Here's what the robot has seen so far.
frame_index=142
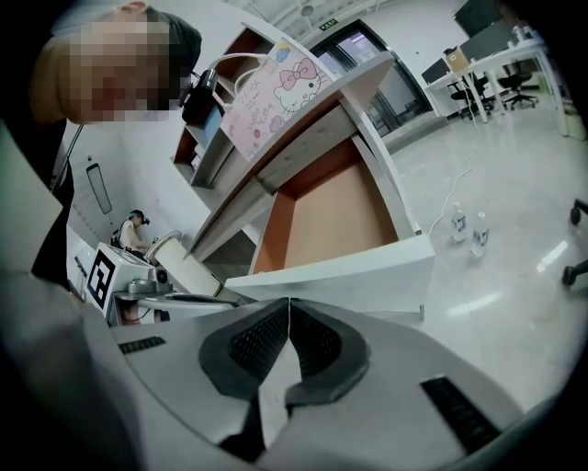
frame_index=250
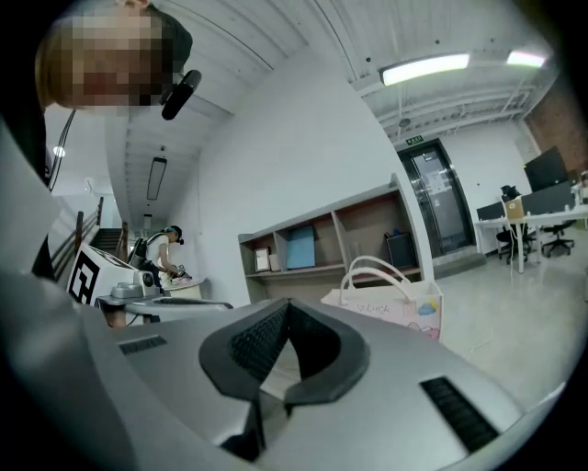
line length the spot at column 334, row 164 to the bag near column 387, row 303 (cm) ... 64
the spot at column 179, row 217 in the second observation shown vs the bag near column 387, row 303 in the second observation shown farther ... spot at column 179, row 217 in the second observation shown
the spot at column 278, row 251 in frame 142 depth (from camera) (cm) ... 24
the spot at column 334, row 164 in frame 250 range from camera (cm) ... 65
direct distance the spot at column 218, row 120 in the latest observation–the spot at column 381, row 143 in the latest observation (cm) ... 191
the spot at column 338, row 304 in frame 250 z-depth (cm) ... 39
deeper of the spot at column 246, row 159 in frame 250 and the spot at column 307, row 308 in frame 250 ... spot at column 246, row 159 in frame 250
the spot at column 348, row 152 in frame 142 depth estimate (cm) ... 23
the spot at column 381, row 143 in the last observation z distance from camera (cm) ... 51
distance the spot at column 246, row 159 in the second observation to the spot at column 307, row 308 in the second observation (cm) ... 123
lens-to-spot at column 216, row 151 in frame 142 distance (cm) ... 64
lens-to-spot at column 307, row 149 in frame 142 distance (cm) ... 22
